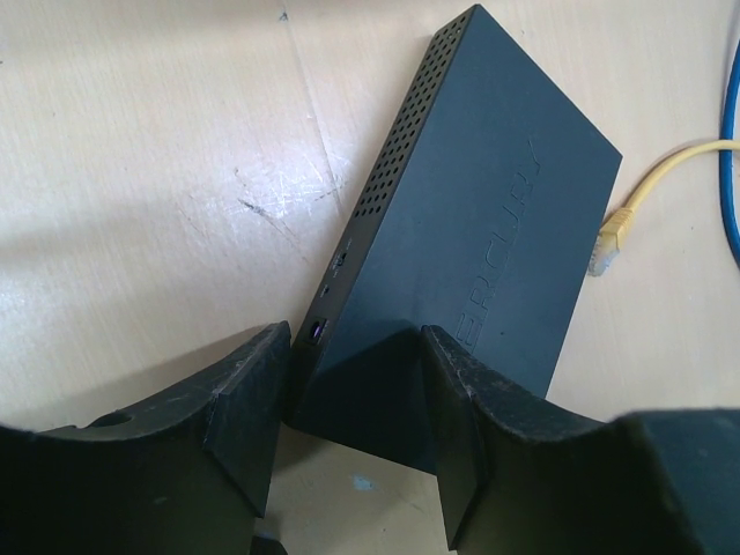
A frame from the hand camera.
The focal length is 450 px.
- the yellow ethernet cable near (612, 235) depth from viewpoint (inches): 8.9
